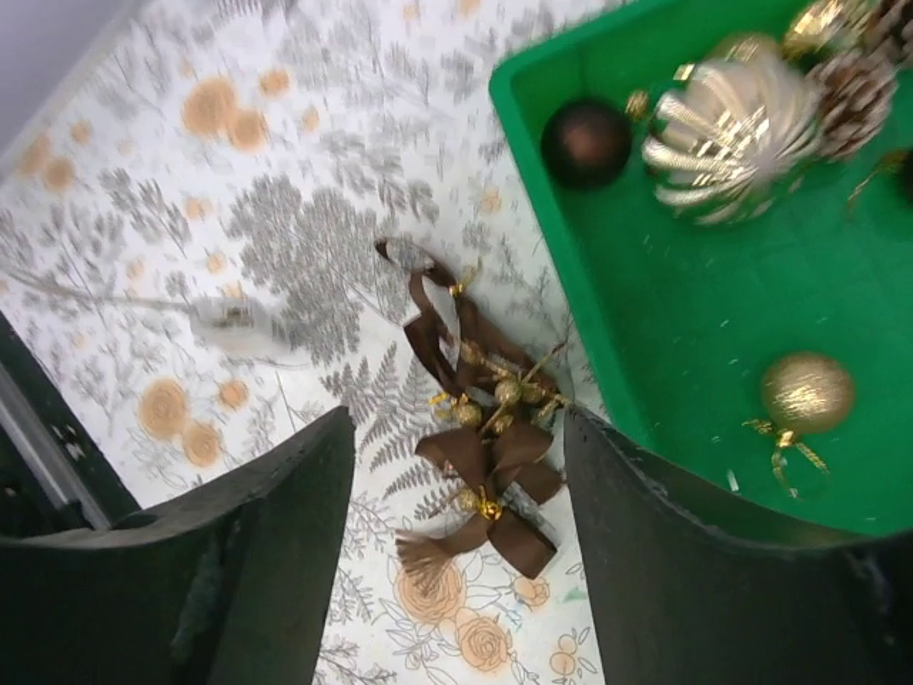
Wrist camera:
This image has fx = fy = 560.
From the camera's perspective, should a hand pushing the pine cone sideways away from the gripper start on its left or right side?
left
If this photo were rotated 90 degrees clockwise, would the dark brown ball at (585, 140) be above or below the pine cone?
above
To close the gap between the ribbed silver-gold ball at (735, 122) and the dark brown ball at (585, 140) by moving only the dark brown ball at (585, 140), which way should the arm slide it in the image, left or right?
right
